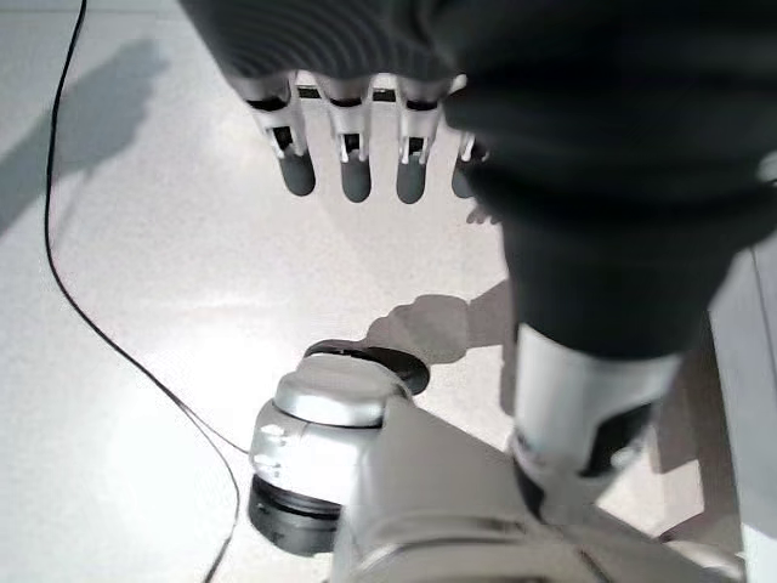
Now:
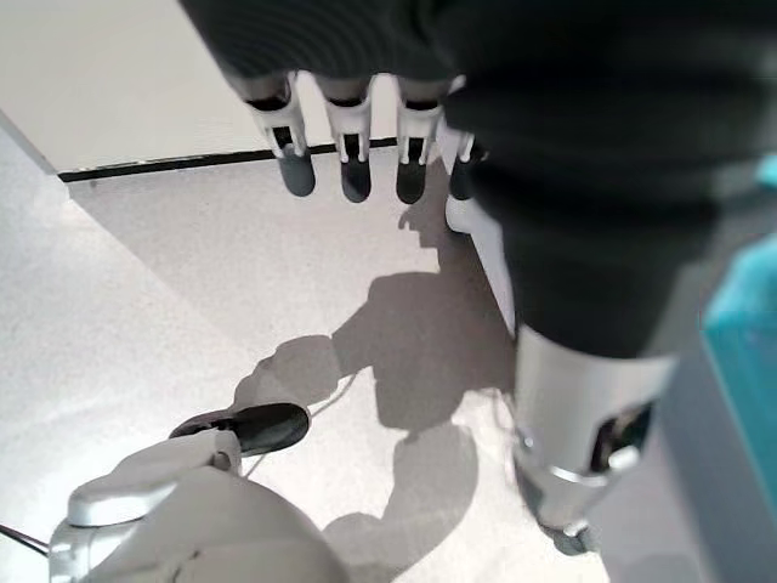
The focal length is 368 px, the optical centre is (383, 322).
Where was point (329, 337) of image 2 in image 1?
[466, 302]
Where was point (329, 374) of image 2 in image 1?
[456, 339]
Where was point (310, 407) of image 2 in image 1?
[432, 366]
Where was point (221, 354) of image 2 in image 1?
[362, 289]
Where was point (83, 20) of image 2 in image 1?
out of view
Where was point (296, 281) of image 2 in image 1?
[447, 236]
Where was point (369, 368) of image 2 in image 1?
[499, 347]
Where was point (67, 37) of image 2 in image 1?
out of view
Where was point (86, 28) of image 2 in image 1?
out of view
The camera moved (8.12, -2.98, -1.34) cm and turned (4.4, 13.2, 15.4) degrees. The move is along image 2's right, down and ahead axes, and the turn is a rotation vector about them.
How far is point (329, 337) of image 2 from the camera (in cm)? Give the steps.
In image 1: (466, 302)
Lens distortion: small
Without the rotation = (466, 302) rotated by (-4.4, -13.2, -15.4) degrees = (376, 321)
Parallax in x = 376 - 329 = 47 px
Pixels from centre = 376 - 383 = -7 px
Depth = (focal length * move right - pixels from centre * move ahead) / parallax = (368 * 8.12 - (-7) * (-1.34)) / 47 = (2988.16 - 9.38) / 47 = 2978.78 / 47 = 63.4 cm
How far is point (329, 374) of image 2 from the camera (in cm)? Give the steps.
In image 1: (456, 339)
Lens distortion: small
Without the rotation = (456, 339) rotated by (-4.4, -13.2, -15.4) degrees = (377, 358)
Parallax in x = 377 - 329 = 48 px
Pixels from centre = 377 - 383 = -6 px
Depth = (focal length * move right - pixels from centre * move ahead) / parallax = (368 * 8.12 - (-6) * (-1.34)) / 48 = (2988.16 - 8.04) / 48 = 2980.12 / 48 = 62.1 cm
